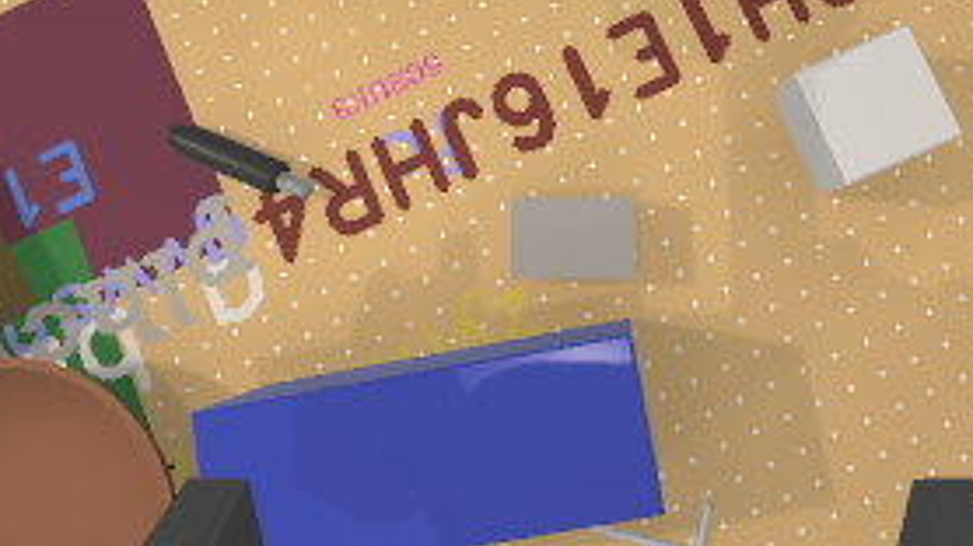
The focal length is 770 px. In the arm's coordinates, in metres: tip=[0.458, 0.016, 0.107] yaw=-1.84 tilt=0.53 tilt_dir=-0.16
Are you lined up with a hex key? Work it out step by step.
Hex key: at (663, 544)
Where the gripper would land: (603, 392)
Error right in the image ≈ 0.016 m
Error up in the image ≈ -0.052 m
Image right, in the arm's axes = (cos(yaw), sin(yaw)) = (cos(-1.84), sin(-1.84)) = (-0.266, -0.964)
Image up, in the arm's axes = (-sin(yaw), cos(yaw)) = (0.964, -0.266)
Move = error right · image right + error up · image up = 0.016 · (-0.266, -0.964) + (-0.052) · (0.964, -0.266) = (-0.054, -0.002) m
Target = tip + move = (0.458, 0.016) + (-0.054, -0.002) = (0.404, 0.014) m
Distance to move = √((-0.054)² + (-0.002)²) = 0.054 m
Lined up (within 0.02 m)? 0.054 ≥ 0.02, so no
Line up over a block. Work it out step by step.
Block: at (572, 239)
Where the gripper would land: (603, 392)
Error right in the image ≈ -0.010 m
Error up in the image ≈ 0.039 m
Image right, in the arm's axes = (cos(yaw), sin(yaw)) = (cos(-1.84), sin(-1.84)) = (-0.266, -0.964)
Image up, in the arm's axes = (-sin(yaw), cos(yaw)) = (0.964, -0.266)
Move = error right · image right + error up · image up = -0.010 · (-0.266, -0.964) + 0.039 · (0.964, -0.266) = (0.040, -0.001) m
Target = tip + move = (0.458, 0.016) + (0.040, -0.001) = (0.498, 0.015) m
Distance to move = √(0.040² + (-0.001)²) = 0.040 m
Lined up to begin with (within 0.02 m)? 0.040 ≥ 0.02, so no
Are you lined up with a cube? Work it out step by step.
Cube: at (866, 110)
Where the gripper would land: (603, 392)
Error right in the image ≈ 0.070 m
Error up in the image ≈ 0.073 m
Image right, in the arm's axes = (cos(yaw), sin(yaw)) = (cos(-1.84), sin(-1.84)) = (-0.266, -0.964)
Image up, in the arm's axes = (-sin(yaw), cos(yaw)) = (0.964, -0.266)
Move = error right · image right + error up · image up = 0.070 · (-0.266, -0.964) + 0.073 · (0.964, -0.266) = (0.052, -0.087) m
Target = tip + move = (0.458, 0.016) + (0.052, -0.087) = (0.510, -0.071) m
Distance to move = √(0.052² + (-0.087)²) = 0.101 m
Lined up (within 0.02 m)? 0.101 ≥ 0.02, so no
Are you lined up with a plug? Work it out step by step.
Plug: at (236, 159)
Where the gripper would land: (603, 392)
Error right in the image ≈ -0.114 m
Error up in the image ≈ 0.064 m
Image right, in the arm's axes = (cos(yaw), sin(yaw)) = (cos(-1.84), sin(-1.84)) = (-0.266, -0.964)
Image up, in the arm's axes = (-sin(yaw), cos(yaw)) = (0.964, -0.266)
Move = error right · image right + error up · image up = -0.114 · (-0.266, -0.964) + 0.064 · (0.964, -0.266) = (0.092, 0.093) m
Target = tip + move = (0.458, 0.016) + (0.092, 0.093) = (0.550, 0.109) m
Distance to move = √(0.092² + 0.093²) = 0.131 m
Lined up (within 0.02 m)? 0.131 ≥ 0.02, so no
